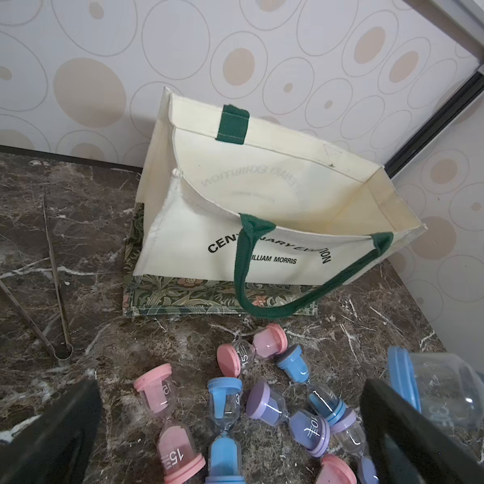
**Question:** Should you shift left or right to be lined up with the held hourglass @ 432,389?
**Answer:** Right.

**Question:** Would moving the gripper 0.015 m in its pointing direction leave it still before the held hourglass @ 432,389?
**Answer:** Yes.

**Question:** I'm aiming for the cream bag @ 264,196: left or right from here?
**Answer:** Right.

**Question:** Given the gripper's current pointing direction, how far ahead of the fingertips is the cream bag @ 264,196?
**Answer:** 0.354 m.

